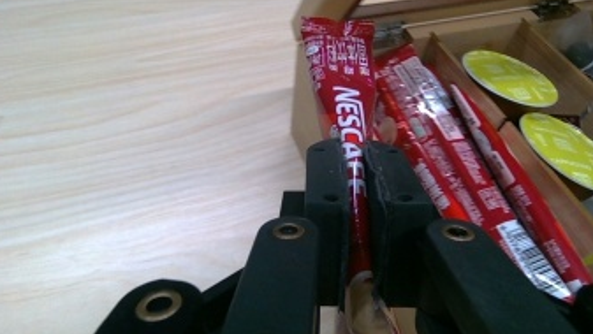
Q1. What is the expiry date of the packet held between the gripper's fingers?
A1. I can't tell the expiry date from this photo.

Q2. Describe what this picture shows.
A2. A black gripper holds a red Nescafe stick packet beside a wooden compartment box containing more red packets and round yellow-green lidded items, all on a light wood-grain surface.

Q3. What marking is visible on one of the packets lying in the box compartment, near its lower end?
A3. It has a barcode of dark lines on a white patch.

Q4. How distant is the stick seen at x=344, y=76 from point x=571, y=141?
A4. Roughly 144 mm

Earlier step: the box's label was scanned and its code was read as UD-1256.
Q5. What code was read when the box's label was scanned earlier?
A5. The code read from the box's label was UD-1256.

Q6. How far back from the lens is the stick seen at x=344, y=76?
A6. Roughly 104 mm

